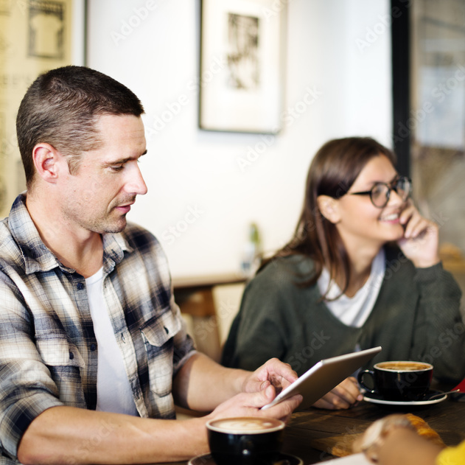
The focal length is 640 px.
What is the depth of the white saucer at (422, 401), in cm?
136.4
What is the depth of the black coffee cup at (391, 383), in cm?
136.6
